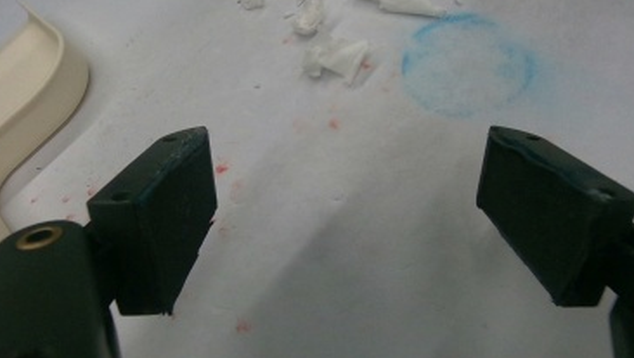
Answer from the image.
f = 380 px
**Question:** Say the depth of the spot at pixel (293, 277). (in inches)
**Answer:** 4.6 inches

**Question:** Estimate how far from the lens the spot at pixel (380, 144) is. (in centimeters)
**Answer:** 13.0 centimeters

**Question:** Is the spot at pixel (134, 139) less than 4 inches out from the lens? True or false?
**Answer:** false

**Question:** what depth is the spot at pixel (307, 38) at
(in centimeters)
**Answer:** 16.3 centimeters

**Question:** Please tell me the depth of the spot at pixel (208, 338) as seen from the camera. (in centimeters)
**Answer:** 11.5 centimeters

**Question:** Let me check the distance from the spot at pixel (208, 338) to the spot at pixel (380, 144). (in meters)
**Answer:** 0.083 meters

